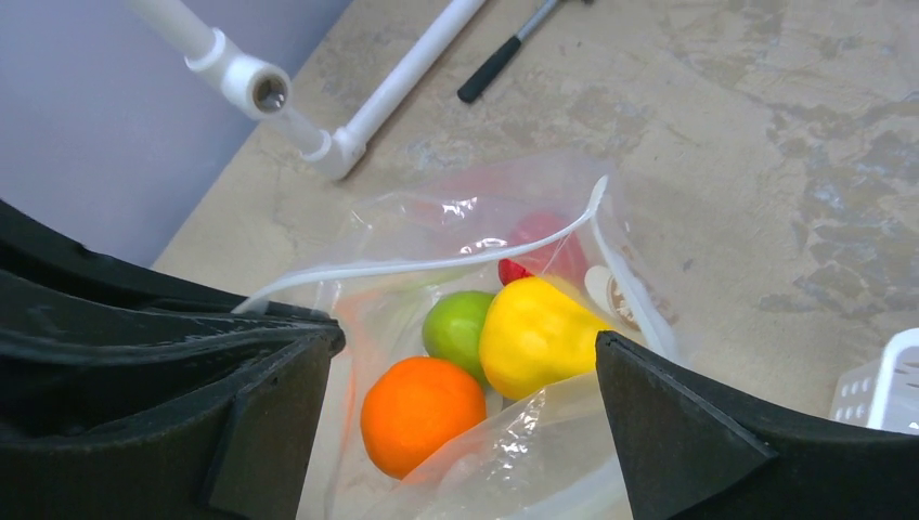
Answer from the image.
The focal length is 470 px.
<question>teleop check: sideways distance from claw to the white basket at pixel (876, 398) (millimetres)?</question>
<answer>Right by 196 millimetres</answer>
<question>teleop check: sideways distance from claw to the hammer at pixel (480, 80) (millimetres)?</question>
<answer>Right by 15 millimetres</answer>
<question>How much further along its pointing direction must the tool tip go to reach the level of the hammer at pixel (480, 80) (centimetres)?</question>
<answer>About 35.6 centimetres</answer>
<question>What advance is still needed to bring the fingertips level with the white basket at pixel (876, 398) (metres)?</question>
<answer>About 0.023 metres</answer>
